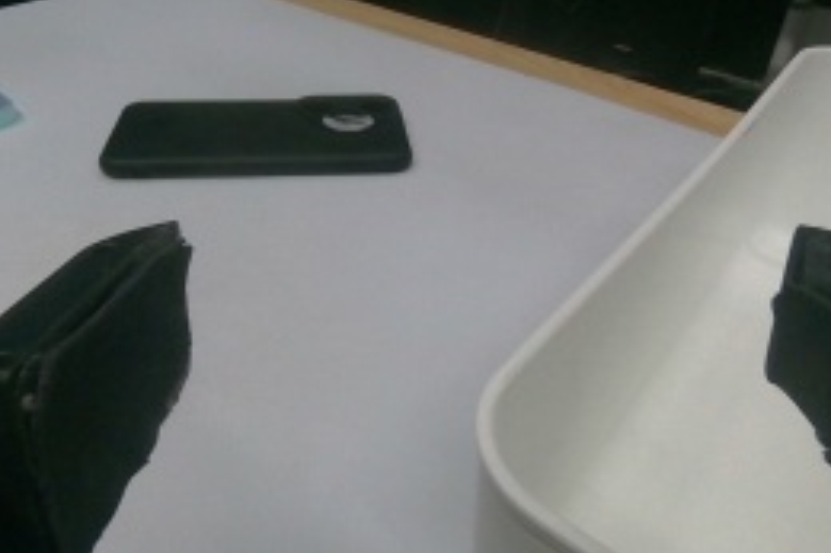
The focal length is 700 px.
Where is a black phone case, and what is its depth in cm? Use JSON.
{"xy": [318, 135], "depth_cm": 38.6}
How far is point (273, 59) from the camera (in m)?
0.505
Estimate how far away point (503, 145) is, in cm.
40.7
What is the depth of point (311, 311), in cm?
28.2
